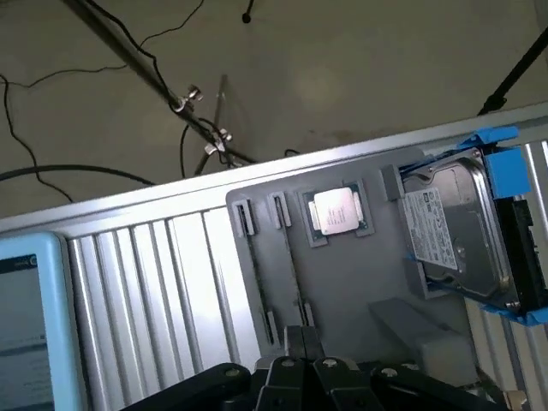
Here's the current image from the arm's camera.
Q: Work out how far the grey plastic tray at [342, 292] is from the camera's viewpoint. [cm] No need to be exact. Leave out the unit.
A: 34
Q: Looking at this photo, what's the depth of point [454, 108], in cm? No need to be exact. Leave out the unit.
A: 121
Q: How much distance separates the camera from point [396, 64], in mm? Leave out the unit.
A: 1226
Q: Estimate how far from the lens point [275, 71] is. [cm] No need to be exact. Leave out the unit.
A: 123
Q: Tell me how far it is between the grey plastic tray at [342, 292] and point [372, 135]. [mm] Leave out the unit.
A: 981
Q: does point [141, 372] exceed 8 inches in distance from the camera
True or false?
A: True
